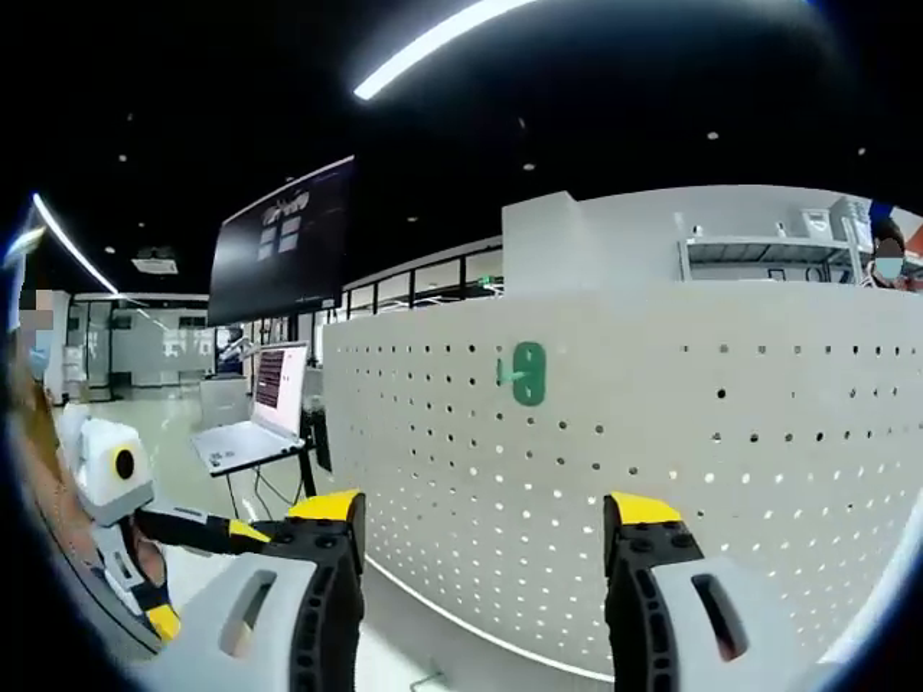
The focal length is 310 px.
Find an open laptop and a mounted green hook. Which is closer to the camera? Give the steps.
Open laptop: pixel (260, 411), depth ≈ 72.9 cm
Mounted green hook: pixel (528, 372), depth ≈ 21.3 cm
Depths: 21.3 < 72.9
Closer to the camera: mounted green hook
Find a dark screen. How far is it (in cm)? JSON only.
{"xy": [283, 241], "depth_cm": 58.2}
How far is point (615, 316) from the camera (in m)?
0.175
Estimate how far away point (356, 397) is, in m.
0.358
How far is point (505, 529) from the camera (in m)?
0.226
